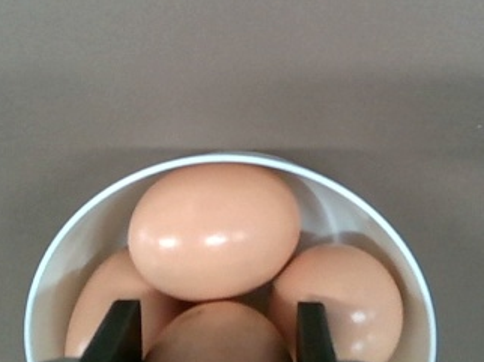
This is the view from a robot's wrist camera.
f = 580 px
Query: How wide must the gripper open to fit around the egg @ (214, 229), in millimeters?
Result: 49 millimeters, roughly.
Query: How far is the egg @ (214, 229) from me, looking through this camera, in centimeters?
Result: 15.8 centimeters.
